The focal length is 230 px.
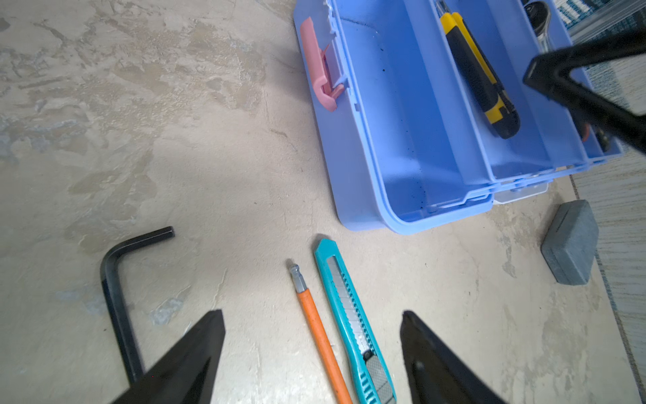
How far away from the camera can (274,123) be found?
225 mm

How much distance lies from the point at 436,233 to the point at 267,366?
0.767 ft

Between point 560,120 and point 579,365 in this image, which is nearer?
point 560,120

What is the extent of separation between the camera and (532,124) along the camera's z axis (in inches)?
9.11

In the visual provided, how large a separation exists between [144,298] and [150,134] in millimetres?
114

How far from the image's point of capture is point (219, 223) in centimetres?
18.3

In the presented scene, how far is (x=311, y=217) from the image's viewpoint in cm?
21.7

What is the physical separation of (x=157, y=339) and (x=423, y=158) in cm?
31.0

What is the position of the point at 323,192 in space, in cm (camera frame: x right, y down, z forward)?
(1.3, -0.3, 22.9)

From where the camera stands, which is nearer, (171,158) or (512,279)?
(171,158)

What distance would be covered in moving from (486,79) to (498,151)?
71 millimetres

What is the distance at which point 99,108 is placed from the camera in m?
0.169

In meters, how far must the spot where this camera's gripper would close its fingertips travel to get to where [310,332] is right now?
0.114

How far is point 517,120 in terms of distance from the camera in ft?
0.765

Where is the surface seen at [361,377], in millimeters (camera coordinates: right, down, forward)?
(43, 142, 188)

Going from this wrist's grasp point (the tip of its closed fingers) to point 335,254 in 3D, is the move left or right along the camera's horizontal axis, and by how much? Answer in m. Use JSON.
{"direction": "right", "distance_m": 0.024}

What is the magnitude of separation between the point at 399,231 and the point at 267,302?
0.382ft

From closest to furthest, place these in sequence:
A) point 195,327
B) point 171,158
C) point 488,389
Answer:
point 488,389 → point 195,327 → point 171,158

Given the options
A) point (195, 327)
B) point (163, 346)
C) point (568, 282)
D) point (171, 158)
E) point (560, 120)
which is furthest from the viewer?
point (568, 282)

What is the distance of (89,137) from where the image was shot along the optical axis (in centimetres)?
16.2

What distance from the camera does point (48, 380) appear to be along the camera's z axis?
0.418 feet

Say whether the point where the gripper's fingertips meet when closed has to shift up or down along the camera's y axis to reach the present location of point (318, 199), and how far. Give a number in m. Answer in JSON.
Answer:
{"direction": "up", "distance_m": 0.047}

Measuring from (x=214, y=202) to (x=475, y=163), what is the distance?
0.719ft

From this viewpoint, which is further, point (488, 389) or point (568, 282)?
point (568, 282)

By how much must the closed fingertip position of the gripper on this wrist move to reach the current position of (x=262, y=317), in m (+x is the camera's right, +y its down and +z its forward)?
(-0.037, 0.040, 0.085)

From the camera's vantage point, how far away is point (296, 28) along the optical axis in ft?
0.844

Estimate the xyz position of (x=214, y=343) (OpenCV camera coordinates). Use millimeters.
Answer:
(-37, 54, 87)
